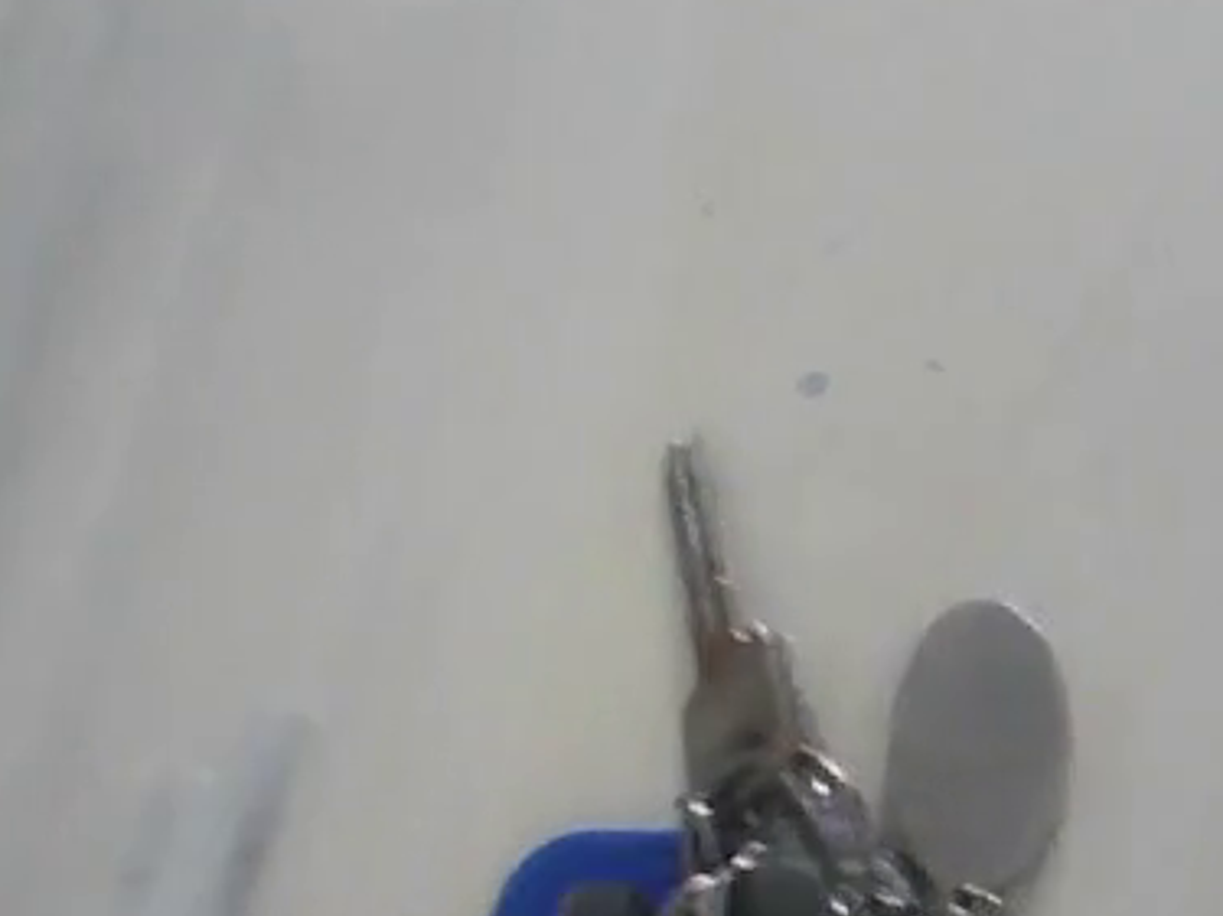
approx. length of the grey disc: 4 centimeters
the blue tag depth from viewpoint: 23 centimeters
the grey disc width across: 2 centimeters
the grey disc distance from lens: 21 centimeters
